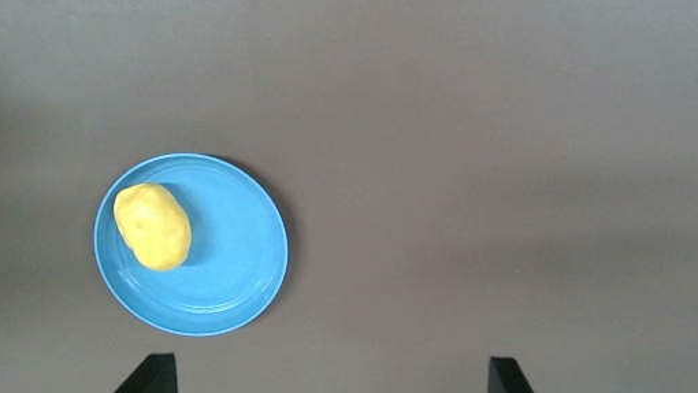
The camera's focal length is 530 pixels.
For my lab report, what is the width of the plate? ~197 mm.
